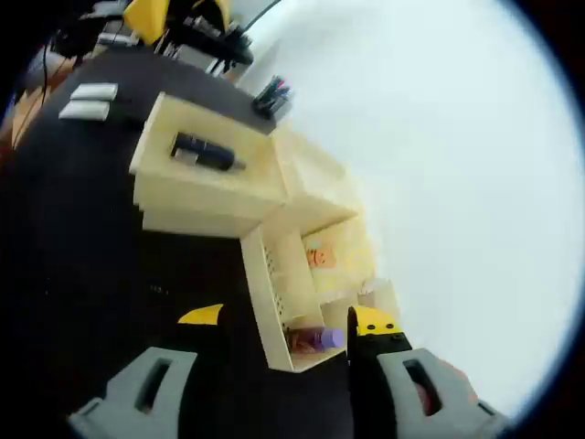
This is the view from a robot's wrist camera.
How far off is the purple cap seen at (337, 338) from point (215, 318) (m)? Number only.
0.184
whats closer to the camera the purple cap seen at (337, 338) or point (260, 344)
purple cap seen at (337, 338)
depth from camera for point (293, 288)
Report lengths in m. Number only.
0.302
